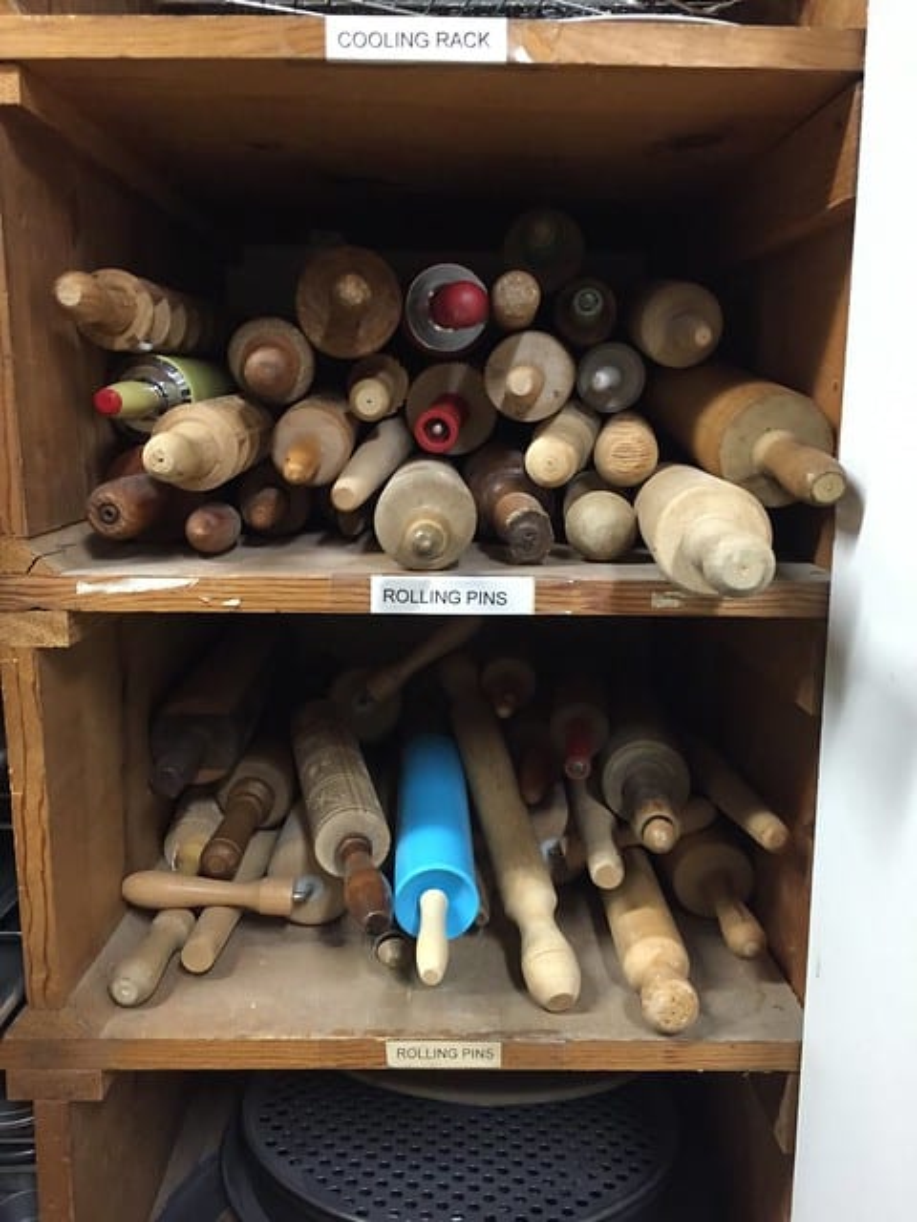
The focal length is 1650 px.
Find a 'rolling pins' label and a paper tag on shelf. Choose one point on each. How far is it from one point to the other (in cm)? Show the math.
'rolling pins' label: at (451, 594), depth ≈ 101.7 cm
Paper tag on shelf: at (417, 39), depth ≈ 95.2 cm
Gap across the image ≈ 32.0 cm
Depth gap = 101.7 - 95.2 = 6.5 cm
Distance = √(gap across the image² + depth gap²) = √(32.0² + 6.5²) = 32.7 cm
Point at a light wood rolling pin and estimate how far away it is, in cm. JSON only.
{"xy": [509, 842], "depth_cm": 115.8}
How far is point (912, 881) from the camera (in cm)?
92.0
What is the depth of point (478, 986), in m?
1.110
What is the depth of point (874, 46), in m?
0.957
